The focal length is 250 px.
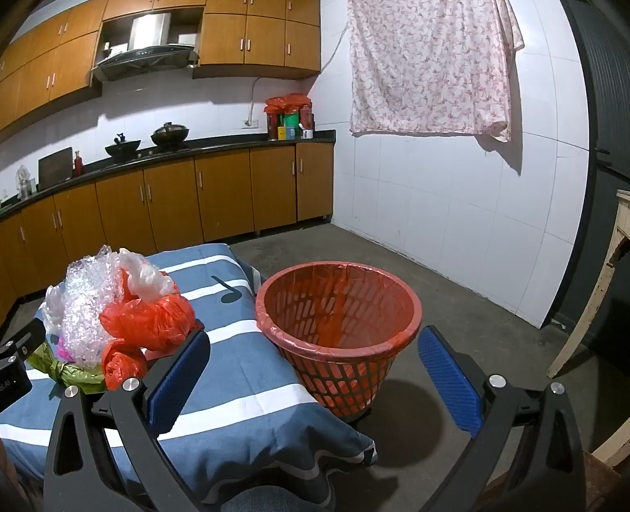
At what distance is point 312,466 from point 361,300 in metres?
0.36

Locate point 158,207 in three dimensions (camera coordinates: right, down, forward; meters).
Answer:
(-1.081, -0.335, 1.459)

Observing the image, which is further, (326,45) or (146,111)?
(326,45)

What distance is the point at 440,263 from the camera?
1414mm

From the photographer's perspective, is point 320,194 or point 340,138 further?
point 320,194

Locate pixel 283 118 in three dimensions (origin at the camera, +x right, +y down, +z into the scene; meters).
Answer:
(-0.288, -1.278, 2.064)

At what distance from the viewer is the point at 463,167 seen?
3.665ft

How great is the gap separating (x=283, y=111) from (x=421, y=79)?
130.0cm

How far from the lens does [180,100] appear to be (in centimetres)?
164.2

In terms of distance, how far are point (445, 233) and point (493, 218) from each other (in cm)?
33.6

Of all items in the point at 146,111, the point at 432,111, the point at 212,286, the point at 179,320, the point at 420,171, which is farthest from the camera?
the point at 146,111

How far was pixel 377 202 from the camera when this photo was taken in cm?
176.9

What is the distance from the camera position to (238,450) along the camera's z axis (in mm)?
173

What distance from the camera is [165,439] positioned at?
0.556 ft

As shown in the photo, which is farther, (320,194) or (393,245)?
(320,194)

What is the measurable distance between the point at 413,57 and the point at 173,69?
192.8cm

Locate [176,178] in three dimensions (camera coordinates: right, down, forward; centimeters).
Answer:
(-94.3, -53.1, 146.3)

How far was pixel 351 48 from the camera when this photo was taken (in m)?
1.45

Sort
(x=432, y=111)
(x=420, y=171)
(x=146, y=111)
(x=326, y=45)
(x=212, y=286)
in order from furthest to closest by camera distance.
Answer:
(x=326, y=45) → (x=146, y=111) → (x=420, y=171) → (x=432, y=111) → (x=212, y=286)

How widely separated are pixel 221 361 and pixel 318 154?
1.97m

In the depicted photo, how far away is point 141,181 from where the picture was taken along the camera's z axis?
132.8 cm

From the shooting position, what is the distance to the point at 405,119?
52.70 inches

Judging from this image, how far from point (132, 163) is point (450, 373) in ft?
5.99
